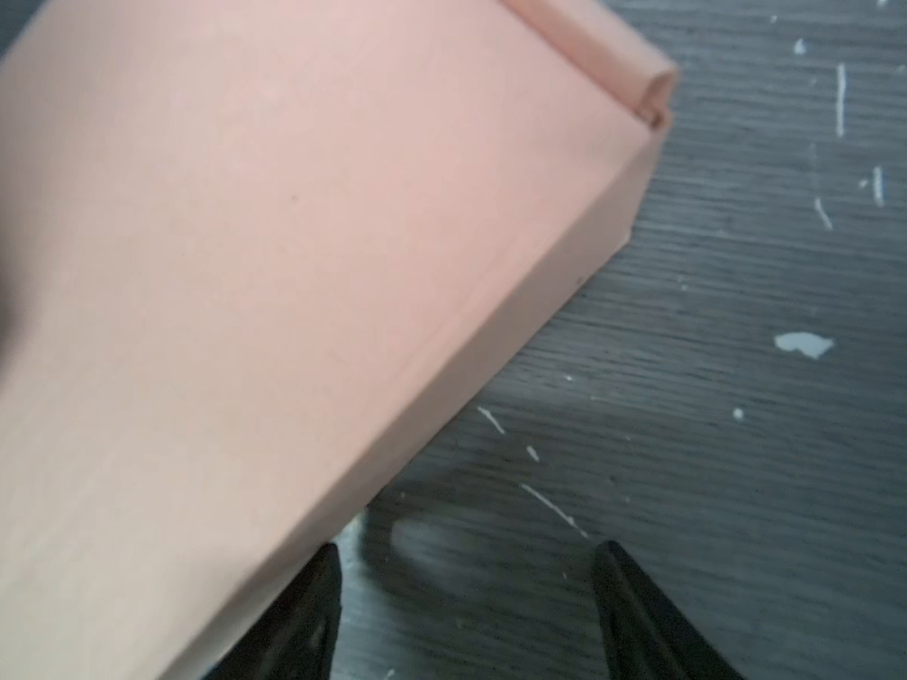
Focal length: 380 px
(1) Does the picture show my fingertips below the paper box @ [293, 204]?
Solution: yes
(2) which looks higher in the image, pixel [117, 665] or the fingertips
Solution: the fingertips
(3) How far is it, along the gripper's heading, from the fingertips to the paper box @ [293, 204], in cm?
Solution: 0.9 cm
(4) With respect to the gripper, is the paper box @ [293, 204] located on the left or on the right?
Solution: left
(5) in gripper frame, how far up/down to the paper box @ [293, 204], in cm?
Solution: 7.8 cm up
